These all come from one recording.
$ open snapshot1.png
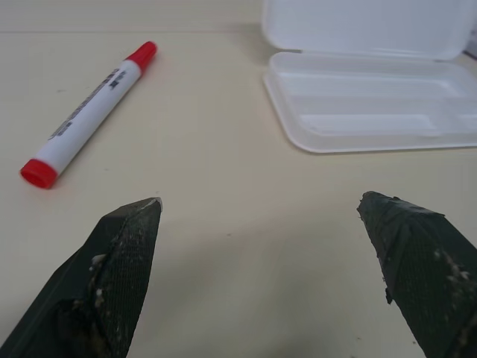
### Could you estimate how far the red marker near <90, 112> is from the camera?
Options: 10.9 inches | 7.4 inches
7.4 inches

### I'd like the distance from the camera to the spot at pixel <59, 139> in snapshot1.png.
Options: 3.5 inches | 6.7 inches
6.7 inches

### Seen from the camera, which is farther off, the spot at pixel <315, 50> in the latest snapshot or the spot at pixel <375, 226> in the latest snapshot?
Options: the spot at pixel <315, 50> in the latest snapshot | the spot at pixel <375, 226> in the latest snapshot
the spot at pixel <315, 50> in the latest snapshot

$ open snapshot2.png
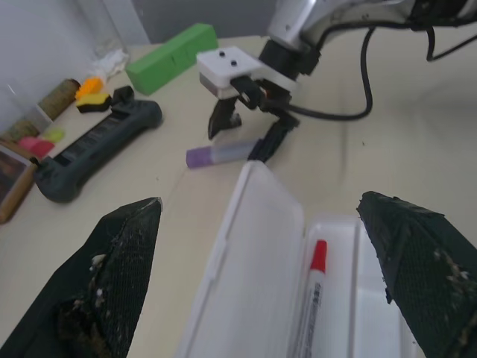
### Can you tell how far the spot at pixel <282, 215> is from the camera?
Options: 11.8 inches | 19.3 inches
11.8 inches

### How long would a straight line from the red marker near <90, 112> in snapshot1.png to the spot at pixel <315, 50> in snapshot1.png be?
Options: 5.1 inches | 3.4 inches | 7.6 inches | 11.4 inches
7.6 inches

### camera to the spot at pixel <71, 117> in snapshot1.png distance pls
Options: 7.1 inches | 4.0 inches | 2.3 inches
7.1 inches

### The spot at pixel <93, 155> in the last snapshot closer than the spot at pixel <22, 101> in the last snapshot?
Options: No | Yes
Yes

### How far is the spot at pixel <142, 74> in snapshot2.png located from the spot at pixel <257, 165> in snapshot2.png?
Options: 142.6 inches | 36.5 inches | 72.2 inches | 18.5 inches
18.5 inches

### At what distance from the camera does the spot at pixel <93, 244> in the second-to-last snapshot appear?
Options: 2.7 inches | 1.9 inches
2.7 inches

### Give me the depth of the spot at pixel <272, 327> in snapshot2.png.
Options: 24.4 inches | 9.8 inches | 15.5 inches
9.8 inches

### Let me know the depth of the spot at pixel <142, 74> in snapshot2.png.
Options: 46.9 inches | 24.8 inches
24.8 inches

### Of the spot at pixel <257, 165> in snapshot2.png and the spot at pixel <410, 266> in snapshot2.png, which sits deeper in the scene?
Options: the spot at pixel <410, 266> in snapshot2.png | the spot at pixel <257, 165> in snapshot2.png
the spot at pixel <257, 165> in snapshot2.png

